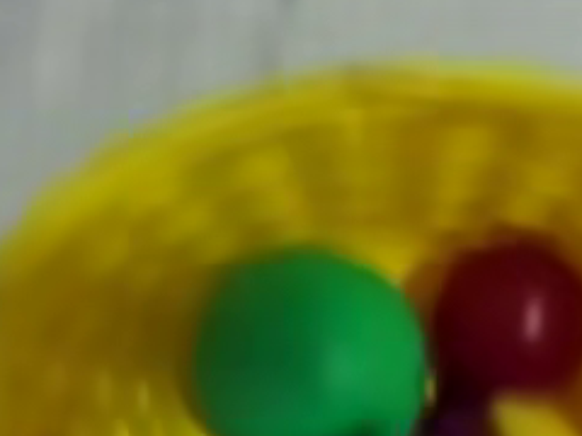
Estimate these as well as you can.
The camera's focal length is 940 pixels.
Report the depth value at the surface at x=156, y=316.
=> That's 11.4 inches.
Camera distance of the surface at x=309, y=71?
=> The surface at x=309, y=71 sits about 13.7 inches away.
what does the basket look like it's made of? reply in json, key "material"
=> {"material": "plastic"}
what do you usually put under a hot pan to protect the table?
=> a trivet or heat mat
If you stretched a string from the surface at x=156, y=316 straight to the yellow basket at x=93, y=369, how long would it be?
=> Roughly 1.1 inches in a straight line.
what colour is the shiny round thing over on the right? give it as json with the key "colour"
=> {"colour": "dark red"}
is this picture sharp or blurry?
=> pretty blurry
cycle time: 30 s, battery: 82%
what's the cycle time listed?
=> the cycle time is 30 seconds.
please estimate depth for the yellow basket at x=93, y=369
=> Estimated at 10.7 inches.
